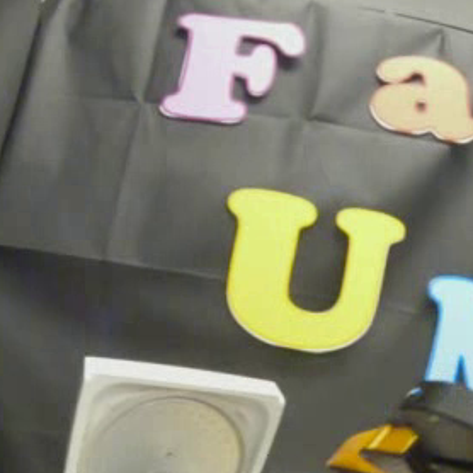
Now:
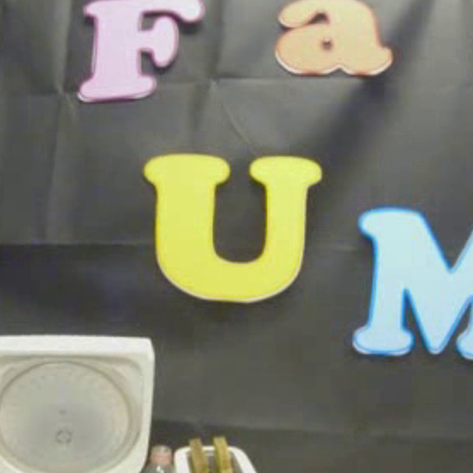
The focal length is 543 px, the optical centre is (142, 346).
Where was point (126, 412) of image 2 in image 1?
[237, 460]
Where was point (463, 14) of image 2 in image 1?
out of view
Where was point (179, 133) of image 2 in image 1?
[267, 168]
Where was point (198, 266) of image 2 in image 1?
[268, 309]
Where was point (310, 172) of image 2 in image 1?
[395, 230]
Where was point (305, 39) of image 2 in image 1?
[400, 97]
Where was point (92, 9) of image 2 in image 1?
[187, 22]
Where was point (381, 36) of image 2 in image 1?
[471, 106]
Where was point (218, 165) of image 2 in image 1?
[306, 209]
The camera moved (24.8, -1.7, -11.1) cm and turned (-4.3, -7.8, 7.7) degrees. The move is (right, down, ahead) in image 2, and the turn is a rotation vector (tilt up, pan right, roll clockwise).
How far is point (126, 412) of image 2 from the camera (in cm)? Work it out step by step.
In image 1: (237, 460)
Lens distortion: too large to triangulate
Depth: about 76.4 cm
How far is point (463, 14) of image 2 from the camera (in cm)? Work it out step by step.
In image 1: out of view, so can't triangulate
Depth: about 84.7 cm
